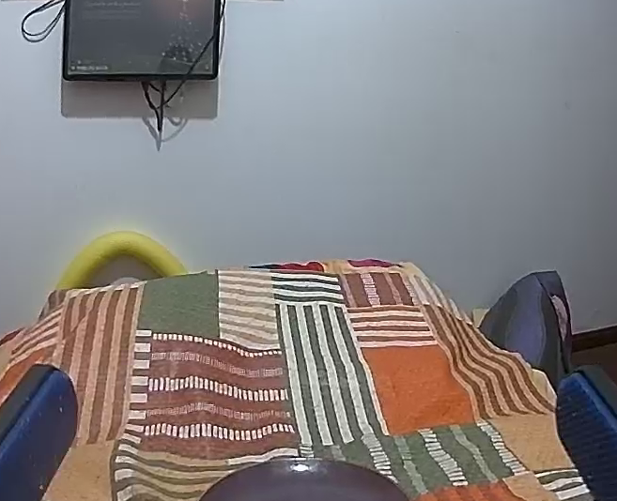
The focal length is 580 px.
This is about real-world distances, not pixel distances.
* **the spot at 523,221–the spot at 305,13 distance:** 3.2ft
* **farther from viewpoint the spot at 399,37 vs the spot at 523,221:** the spot at 523,221
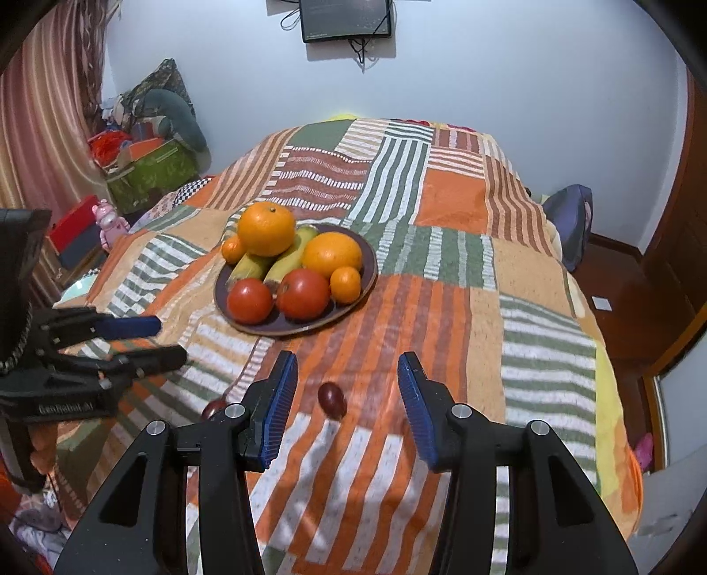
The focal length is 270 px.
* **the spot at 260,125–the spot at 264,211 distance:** 4.3ft
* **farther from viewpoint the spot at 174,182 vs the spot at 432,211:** the spot at 174,182
